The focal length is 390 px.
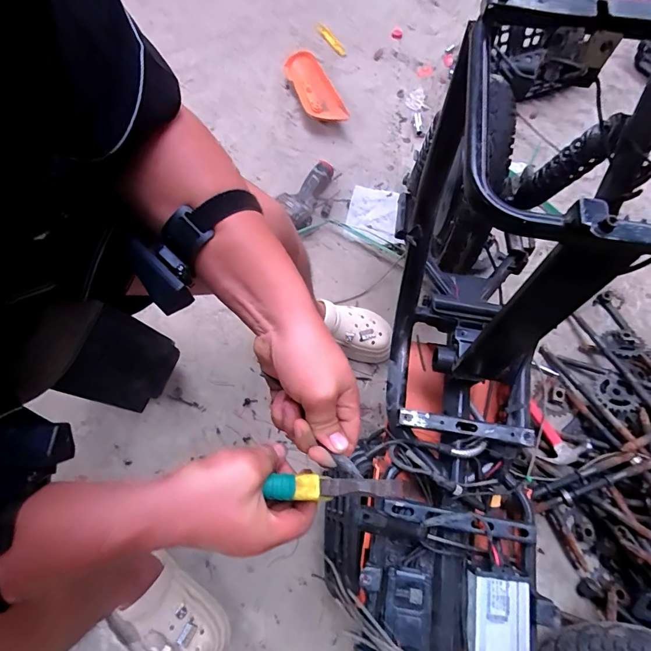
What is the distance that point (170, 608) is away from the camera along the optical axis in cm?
67.6

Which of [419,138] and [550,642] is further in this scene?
[419,138]

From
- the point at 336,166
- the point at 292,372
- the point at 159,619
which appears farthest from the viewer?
the point at 336,166

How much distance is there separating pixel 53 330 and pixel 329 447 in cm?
41.2

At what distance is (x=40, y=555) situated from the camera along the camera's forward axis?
25.2cm

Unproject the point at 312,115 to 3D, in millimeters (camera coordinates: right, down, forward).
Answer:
(-38, -634, 1169)

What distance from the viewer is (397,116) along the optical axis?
117.1 centimetres

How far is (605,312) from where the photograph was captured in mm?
977

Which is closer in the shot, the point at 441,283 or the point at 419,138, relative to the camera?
the point at 441,283

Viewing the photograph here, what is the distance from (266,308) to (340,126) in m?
1.012

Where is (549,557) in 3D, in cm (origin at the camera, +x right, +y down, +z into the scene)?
(45.4, 46.9, 78.5)

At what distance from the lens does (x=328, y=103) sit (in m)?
1.154

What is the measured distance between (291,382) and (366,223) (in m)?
0.831

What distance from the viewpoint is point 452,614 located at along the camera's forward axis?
1.648ft

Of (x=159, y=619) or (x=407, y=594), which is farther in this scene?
(x=159, y=619)

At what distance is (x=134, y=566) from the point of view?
0.632 m

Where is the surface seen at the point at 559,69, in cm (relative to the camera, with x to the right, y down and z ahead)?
(25.0, -27.4, 41.5)

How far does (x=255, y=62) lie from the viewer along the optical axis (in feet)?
4.182

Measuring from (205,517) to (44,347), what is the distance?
0.372 metres

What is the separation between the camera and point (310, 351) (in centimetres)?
30.1

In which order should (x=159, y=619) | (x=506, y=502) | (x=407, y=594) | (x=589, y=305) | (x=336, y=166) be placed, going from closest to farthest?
(x=407, y=594) → (x=506, y=502) → (x=159, y=619) → (x=589, y=305) → (x=336, y=166)

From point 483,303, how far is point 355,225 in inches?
19.12

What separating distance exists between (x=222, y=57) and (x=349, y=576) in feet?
4.980
